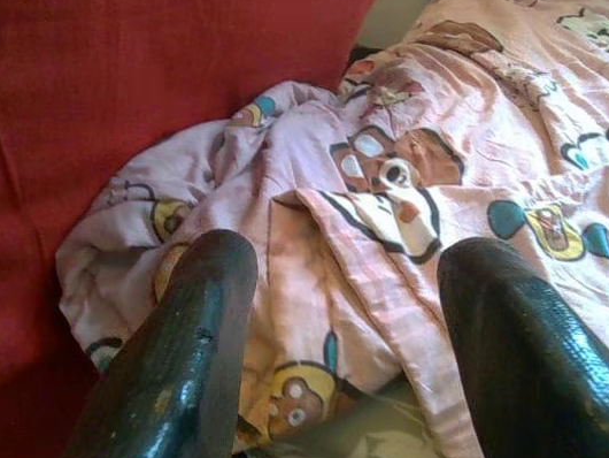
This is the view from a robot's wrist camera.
How much more distant from the viewpoint is pixel x=380, y=97 than pixel x=135, y=241? Answer: About 12.9 inches
In this image, is pixel x=514, y=101 over 70 inches away from the camera? (Y/N) Answer: N
how far between pixel x=514, y=101 and pixel x=419, y=289 Answer: About 18.9 inches
From where this photo was taken, how far away is pixel x=176, y=186? Answer: About 18.5 inches
If you measured straight from pixel x=347, y=7 to pixel x=380, y=97 with a ruler, what would you get? Answer: About 6.0 inches
